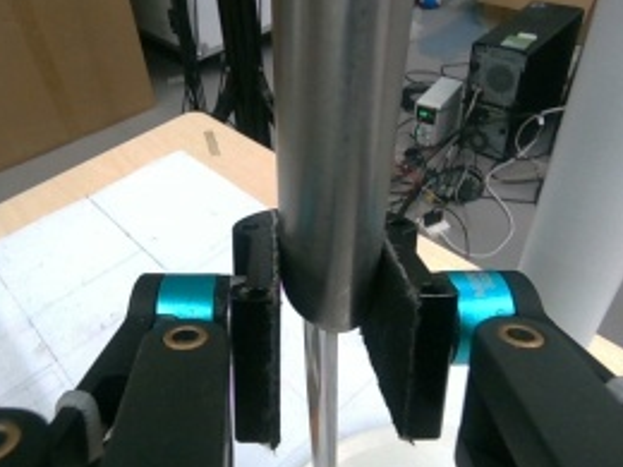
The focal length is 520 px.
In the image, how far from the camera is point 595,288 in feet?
0.361

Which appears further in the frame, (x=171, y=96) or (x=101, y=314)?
(x=171, y=96)

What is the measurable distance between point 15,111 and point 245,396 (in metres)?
1.984

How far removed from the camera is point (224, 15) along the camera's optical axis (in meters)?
1.417

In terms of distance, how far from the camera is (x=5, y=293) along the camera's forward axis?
0.486 metres

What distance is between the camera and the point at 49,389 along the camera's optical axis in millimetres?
406

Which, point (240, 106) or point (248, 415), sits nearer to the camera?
point (248, 415)

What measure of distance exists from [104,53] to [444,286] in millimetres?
2047

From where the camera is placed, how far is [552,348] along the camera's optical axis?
6.8 centimetres

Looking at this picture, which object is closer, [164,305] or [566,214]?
[164,305]

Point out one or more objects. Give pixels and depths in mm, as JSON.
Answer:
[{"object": "steel spatula handle", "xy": [339, 128], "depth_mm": 75}]

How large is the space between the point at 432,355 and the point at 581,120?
48 millimetres

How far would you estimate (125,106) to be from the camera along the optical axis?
2006 millimetres

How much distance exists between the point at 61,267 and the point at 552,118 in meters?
1.526

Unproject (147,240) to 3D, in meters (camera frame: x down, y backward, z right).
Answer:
(0.008, -0.534, -0.173)

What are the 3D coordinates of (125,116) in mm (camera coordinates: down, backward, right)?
(-470, -2024, -745)

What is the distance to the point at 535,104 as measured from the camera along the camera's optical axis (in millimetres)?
1686

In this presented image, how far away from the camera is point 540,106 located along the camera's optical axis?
67.46 inches
